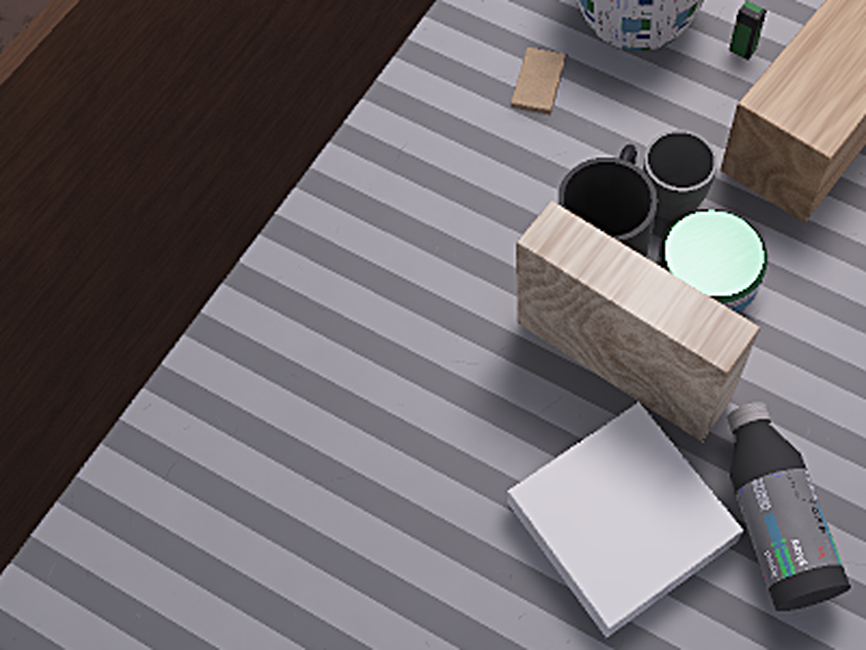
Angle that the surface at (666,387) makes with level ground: 90°
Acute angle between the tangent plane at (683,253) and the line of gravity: 90°
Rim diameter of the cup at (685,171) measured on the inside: 5 cm
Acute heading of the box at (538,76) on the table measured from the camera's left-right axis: 75°
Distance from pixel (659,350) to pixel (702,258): 14 cm
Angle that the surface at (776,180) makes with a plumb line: 0°
